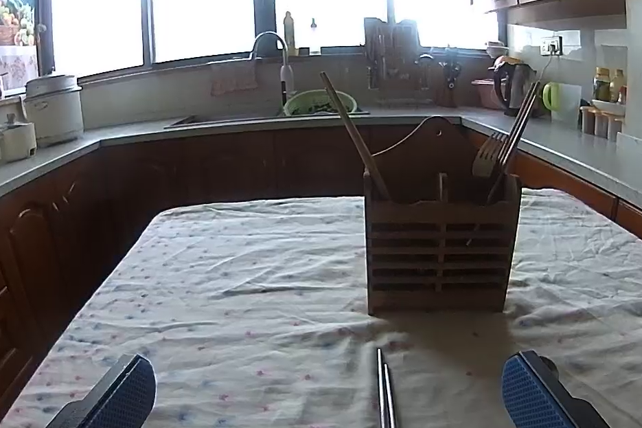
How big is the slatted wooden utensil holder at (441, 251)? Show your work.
Actual size ≈ 19.1 cm
Edges: (440, 118), (444, 309)
Apparent size = √((444 − 440)² + (309 − 118)²) = 191 px
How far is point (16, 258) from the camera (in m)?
0.98
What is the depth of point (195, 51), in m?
2.09
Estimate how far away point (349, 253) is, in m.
0.55
